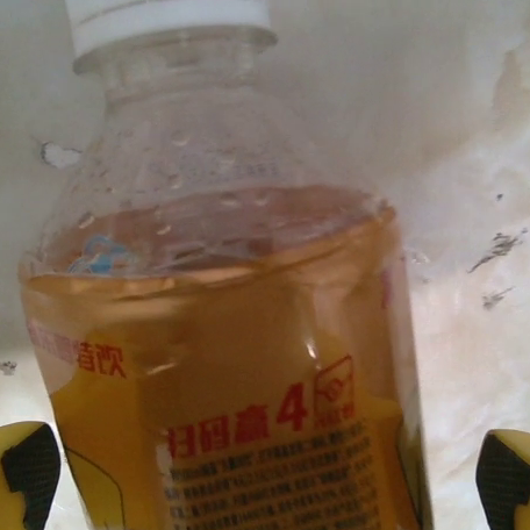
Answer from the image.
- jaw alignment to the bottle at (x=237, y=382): left by 4 millimetres, up by 36 millimetres
